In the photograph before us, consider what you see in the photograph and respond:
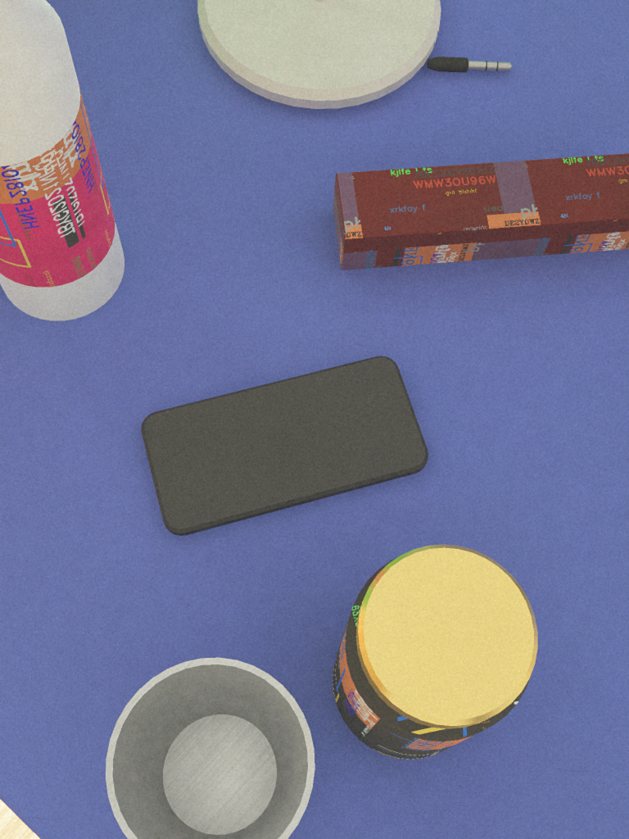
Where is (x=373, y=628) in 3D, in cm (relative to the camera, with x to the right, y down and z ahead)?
(2.3, 8.2, 39.2)

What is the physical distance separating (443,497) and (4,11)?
12.99 inches

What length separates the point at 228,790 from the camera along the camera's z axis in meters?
0.499

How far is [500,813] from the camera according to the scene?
503 mm

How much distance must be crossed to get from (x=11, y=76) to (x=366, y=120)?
0.297m

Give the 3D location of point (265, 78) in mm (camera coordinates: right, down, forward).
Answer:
(-32, -223, 654)

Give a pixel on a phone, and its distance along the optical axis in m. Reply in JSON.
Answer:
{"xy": [282, 445], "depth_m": 0.566}

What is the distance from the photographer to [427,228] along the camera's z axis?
59.1 cm

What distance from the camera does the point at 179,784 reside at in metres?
0.499

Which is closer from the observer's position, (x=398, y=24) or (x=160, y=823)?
(x=160, y=823)

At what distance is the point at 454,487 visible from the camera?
56.8 cm

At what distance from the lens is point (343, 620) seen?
1.762 feet

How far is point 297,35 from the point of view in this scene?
0.668 m

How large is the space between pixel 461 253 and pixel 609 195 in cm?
9.5

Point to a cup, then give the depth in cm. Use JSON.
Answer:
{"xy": [210, 755], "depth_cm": 50.5}

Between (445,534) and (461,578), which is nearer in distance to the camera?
(461,578)

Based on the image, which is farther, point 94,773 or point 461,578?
point 94,773

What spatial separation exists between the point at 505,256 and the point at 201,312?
0.192m

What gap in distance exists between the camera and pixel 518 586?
0.402 metres
